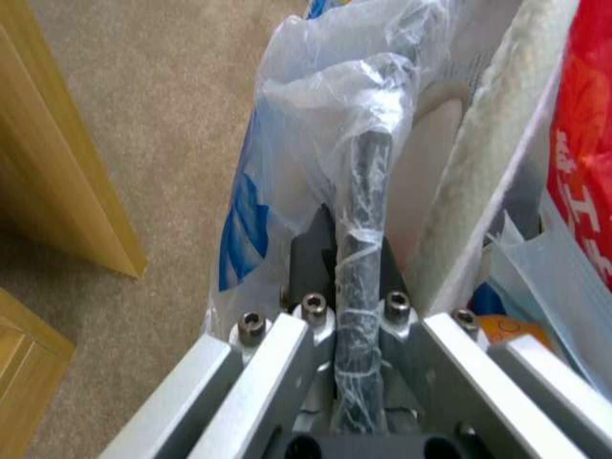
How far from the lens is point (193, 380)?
0.237 ft

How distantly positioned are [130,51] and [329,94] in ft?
2.317

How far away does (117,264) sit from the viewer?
44.2cm

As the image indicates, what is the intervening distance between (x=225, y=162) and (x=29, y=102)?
321 millimetres

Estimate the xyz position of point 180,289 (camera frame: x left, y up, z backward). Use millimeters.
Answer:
(186, -66, -462)

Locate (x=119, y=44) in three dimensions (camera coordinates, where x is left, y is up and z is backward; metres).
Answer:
(0.391, 0.290, -0.653)

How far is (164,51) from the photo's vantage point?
663 millimetres

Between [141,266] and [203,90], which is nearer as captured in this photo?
[141,266]

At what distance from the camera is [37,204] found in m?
0.376

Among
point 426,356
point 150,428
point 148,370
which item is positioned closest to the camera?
point 150,428

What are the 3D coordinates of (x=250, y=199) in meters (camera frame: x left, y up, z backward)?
(0.024, 0.010, -0.135)

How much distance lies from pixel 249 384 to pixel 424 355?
4.8cm

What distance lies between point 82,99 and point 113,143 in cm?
10.8

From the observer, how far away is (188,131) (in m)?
0.585

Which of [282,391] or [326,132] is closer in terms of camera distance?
[282,391]

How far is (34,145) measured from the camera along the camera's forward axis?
295 millimetres

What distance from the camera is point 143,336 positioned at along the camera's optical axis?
42.9cm

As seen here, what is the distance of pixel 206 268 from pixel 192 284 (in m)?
0.026

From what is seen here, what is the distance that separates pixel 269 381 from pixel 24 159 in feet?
1.230

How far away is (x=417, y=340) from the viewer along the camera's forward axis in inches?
3.52

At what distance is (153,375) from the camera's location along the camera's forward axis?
412 mm

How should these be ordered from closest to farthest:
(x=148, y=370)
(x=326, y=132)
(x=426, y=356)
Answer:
(x=426, y=356) → (x=326, y=132) → (x=148, y=370)
